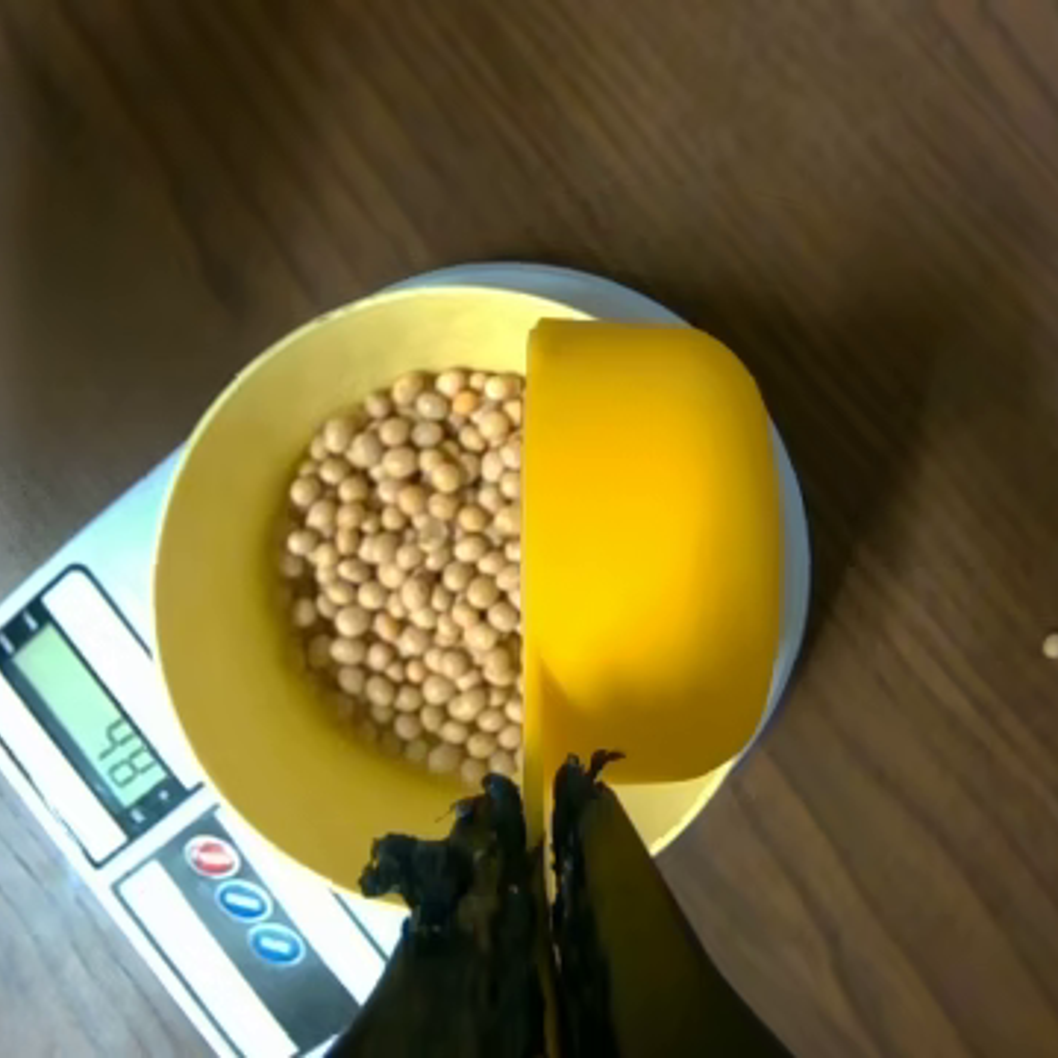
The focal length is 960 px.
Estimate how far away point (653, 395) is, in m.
0.111
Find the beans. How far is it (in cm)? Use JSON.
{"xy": [389, 574], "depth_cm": 21.2}
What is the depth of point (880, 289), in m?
0.250
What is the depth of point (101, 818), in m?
0.258
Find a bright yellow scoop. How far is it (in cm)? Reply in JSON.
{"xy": [645, 545], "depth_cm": 10.6}
